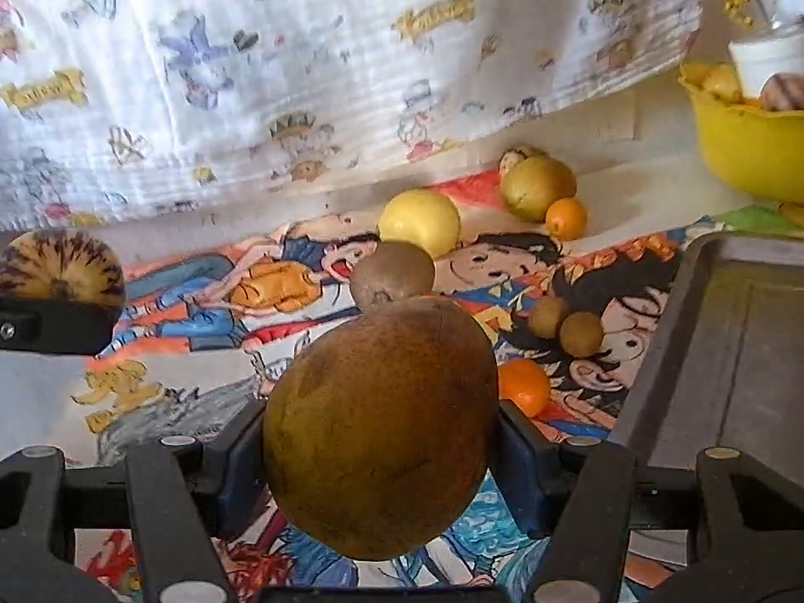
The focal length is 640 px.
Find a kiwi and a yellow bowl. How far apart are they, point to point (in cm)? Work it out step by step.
Kiwi: at (400, 270), depth ≈ 40.4 cm
Yellow bowl: at (774, 155), depth ≈ 44.3 cm
Difference across the image ≈ 32.2 cm
Depth difference = 44.3 - 40.4 = 3.9 cm
Straight-line distance = √(difference across the image² + depth difference²) = √(32.2² + 3.9²) = 32.4 cm
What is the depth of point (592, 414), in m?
0.320
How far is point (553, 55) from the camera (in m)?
0.530
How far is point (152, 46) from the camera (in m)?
0.421
